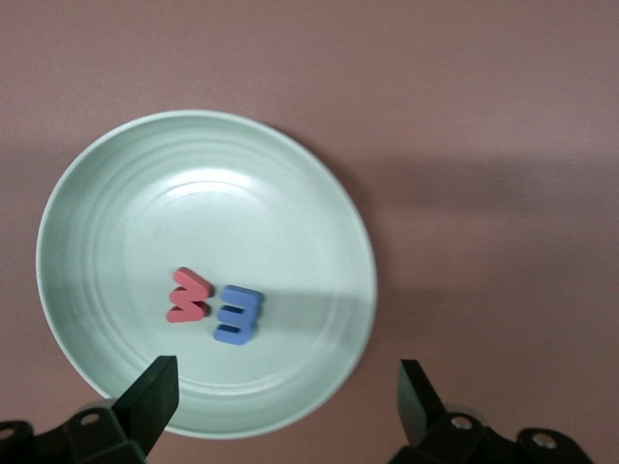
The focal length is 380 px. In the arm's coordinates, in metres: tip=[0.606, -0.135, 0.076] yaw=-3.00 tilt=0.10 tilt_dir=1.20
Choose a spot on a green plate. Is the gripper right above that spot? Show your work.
Green plate: pixel (88, 203)
Spot straight below the gripper: (302, 313)
Offset right in the image ≈ -0.126 m
Offset up in the image ≈ 0.073 m
Image right, in the arm's axes = (cos(yaw), sin(yaw)) = (cos(-3.00), sin(-3.00)) = (-0.990, -0.141)
Image up, in the arm's axes = (-sin(yaw), cos(yaw)) = (0.141, -0.990)
Move = offset right × image right + offset up × image up = -0.126 × (-0.990, -0.141) + 0.073 × (0.141, -0.990) = (0.135, -0.055) m
Goal = tip + move = (0.606, -0.135) + (0.135, -0.055) = (0.741, -0.190) m
Distance to move = √(0.135² + (-0.055)²) = 0.146 m
Lined up (within 0.02 m)? 0.146 ≥ 0.02, so no
